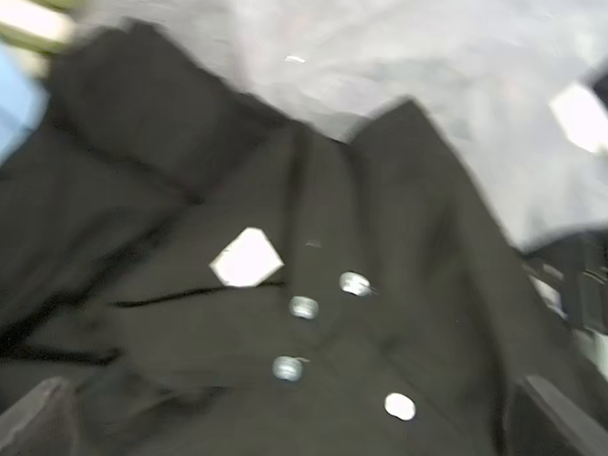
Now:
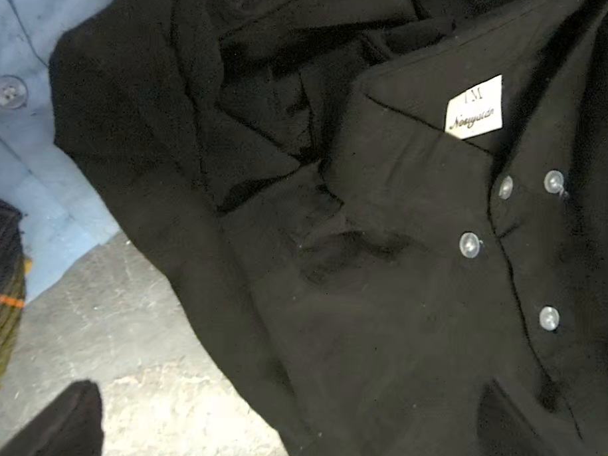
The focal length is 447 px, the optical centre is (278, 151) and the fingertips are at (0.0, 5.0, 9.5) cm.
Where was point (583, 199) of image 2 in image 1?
[382, 287]
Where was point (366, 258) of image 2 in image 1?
[172, 421]
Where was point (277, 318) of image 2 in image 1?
out of view
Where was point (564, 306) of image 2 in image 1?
[405, 388]
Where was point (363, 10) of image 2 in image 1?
[134, 227]
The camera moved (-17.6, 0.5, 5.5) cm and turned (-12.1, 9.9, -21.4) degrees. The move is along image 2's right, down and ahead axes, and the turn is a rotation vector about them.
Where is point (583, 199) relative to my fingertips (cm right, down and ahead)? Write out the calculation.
Same point in image 1: (382, 287)
Lens distortion: small
Corrected for the turn = (382, 287) rotated by (12.1, -9.9, 21.4) degrees = (266, 202)
Parallax in x = 266 − 583 = -317 px
Pixels from centre = 266 − 278 = -12 px
Depth = (focal length × move right − pixels from centre × move ahead) ÷ parallax = (447 × (-17.6) − (-12) × 5.5) ÷ (-317) = (-7867.2 − (-66)) ÷ (-317) = -7801.2 ÷ (-317) = 24.6 cm
Right of the camera ≈ 16.8 cm
Down from the camera ≈ 2.4 cm
From the fingertips = (right, down, depth) − fingertips = (16.8, 2.4, 24.6) − (0.0, 5.0, 9.5) = (16.8, -2.6, 15.1) cm
Is that point where the fingertips would close? no
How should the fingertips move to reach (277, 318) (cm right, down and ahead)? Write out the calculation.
Same point in image 1: out of view, so can't triangulate
Estimated depth ≈ 18.1 cm
Right of the camera ≈ 0.0 cm
Down from the camera ≈ 6.3 cm
From the fingertips = (right, down, depth) − fingertips = (0.0, 6.3, 18.1) − (0.0, 5.0, 9.5) = (0.0, 1.3, 8.6) cm
Is that point where the fingertips would close? no
